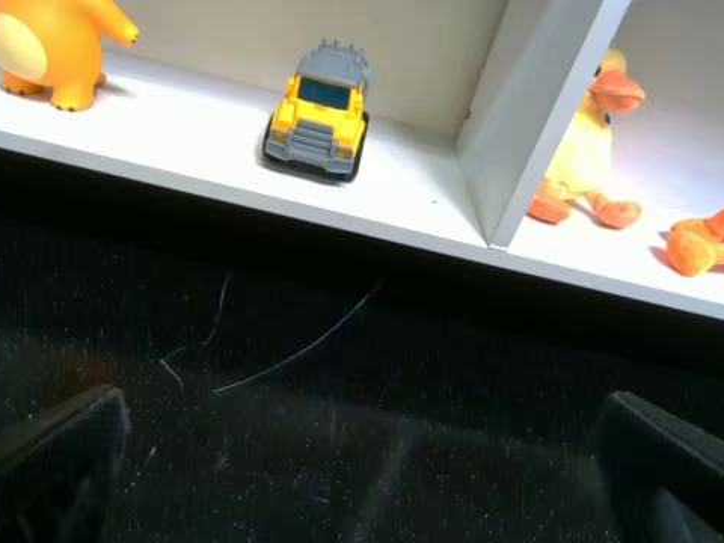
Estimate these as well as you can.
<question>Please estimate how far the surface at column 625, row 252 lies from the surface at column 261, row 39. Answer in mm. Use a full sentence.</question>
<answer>distance from the surface at column 625, row 252 to the surface at column 261, row 39 is roughly 340 millimetres</answer>
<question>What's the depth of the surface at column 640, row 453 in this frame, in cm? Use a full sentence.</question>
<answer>The estimated depth of the surface at column 640, row 453 from the camera is 8.7 centimetres.</answer>
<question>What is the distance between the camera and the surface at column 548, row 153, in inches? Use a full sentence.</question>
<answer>The surface at column 548, row 153 sits 10.9 inches from the camera.</answer>
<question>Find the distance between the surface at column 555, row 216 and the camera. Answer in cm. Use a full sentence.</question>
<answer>Seen from the camera, the surface at column 555, row 216 lies at a depth of 35.7 centimetres.</answer>
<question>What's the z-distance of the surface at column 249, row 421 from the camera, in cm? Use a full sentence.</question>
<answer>The z-distance from the camera to the surface at column 249, row 421 is 26.8 centimetres.</answer>
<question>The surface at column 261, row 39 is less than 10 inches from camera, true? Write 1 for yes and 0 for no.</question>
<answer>0</answer>
